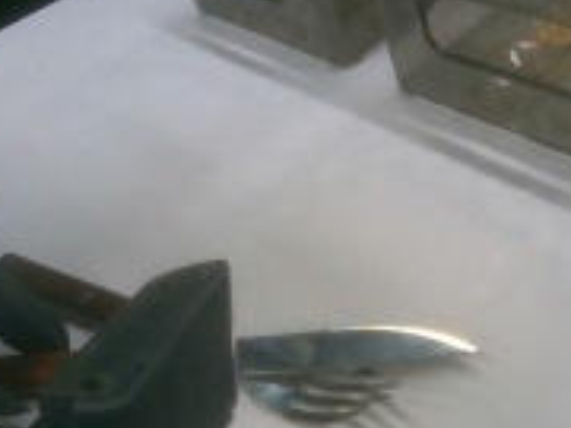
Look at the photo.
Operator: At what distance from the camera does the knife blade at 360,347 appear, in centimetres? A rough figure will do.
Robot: 22
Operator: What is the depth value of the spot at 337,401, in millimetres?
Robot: 216
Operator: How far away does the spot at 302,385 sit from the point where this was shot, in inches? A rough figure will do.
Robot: 9
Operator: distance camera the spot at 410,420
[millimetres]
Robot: 205
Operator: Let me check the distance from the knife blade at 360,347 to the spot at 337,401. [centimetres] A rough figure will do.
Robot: 2
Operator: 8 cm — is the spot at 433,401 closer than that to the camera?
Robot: No
